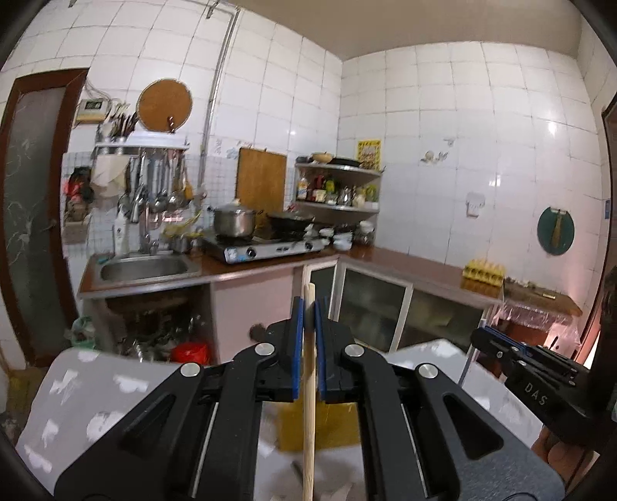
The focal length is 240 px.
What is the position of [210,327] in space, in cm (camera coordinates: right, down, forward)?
(-48.5, 40.7, 106.5)

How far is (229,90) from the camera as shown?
135.6 centimetres

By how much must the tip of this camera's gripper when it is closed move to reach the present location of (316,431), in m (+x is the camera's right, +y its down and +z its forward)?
(0.012, 0.228, 0.130)

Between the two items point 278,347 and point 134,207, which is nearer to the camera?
point 278,347

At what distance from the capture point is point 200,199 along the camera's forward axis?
135.9 centimetres

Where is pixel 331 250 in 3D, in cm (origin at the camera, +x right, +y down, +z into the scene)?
(16.6, 3.5, 171.4)

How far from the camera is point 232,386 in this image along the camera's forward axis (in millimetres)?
60

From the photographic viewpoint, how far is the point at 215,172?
1452 mm

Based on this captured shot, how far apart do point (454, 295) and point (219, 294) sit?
120.3 centimetres

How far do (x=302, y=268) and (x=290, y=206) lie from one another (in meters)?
0.746

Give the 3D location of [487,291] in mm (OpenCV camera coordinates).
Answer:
(996, 256, 1033)

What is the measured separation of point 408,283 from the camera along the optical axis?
1279 mm

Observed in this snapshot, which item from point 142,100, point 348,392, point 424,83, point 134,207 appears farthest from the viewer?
point 424,83

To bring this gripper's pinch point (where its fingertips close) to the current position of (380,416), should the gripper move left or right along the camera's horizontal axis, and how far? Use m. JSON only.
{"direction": "right", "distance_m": 0.019}

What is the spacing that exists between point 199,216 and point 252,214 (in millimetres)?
409

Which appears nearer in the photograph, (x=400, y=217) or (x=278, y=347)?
(x=278, y=347)

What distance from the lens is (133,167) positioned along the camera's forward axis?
102.3cm

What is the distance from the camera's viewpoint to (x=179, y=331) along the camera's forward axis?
125.4 cm

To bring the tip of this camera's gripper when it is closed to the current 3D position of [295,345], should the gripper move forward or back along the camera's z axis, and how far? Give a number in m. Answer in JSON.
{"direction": "back", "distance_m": 0.049}

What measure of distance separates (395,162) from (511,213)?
1.062m

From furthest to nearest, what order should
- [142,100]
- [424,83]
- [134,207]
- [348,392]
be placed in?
[424,83], [142,100], [134,207], [348,392]

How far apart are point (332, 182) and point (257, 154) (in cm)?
69.1

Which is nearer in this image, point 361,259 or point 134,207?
point 134,207

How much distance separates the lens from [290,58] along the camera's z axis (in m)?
1.620

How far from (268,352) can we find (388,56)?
2.610 m

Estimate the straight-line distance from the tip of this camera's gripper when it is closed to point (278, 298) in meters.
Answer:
1.300

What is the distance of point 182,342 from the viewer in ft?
3.968
